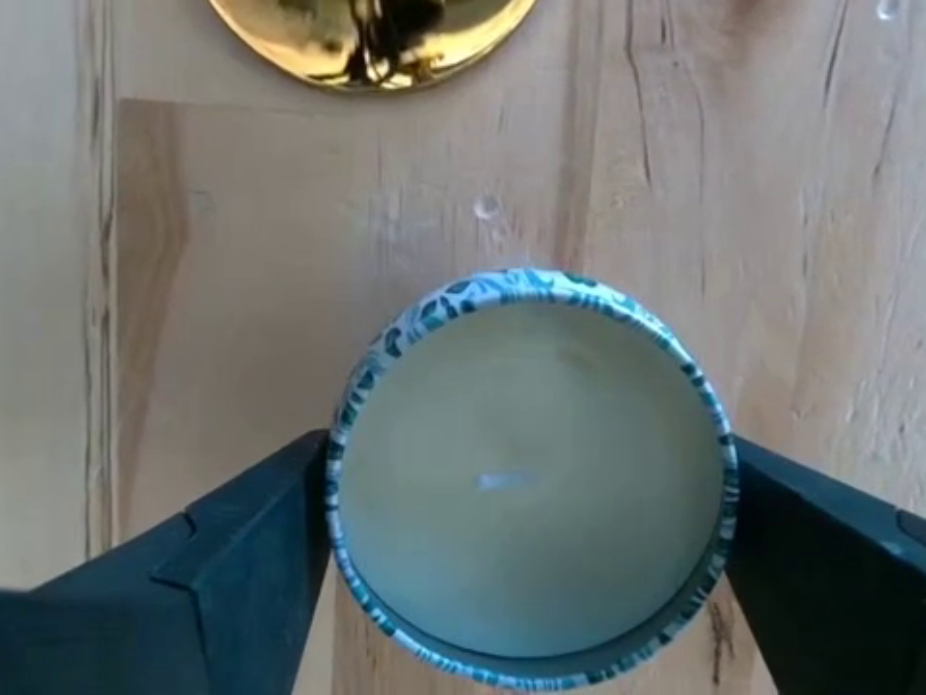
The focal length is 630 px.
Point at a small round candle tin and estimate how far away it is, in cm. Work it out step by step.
Pixel: (529, 473)
Endpoints: (334, 426), (733, 535)
Apparent size = sqrt((733 - 334)**2 + (535 - 426)**2) = 414 px
Actual size ~ 5.9 cm
Depth = focal length * actual size / apparent size = 630 * 5.9 / 414 = 9.0 cm
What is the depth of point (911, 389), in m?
0.125
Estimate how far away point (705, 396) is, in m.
0.086
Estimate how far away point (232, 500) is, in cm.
7.7
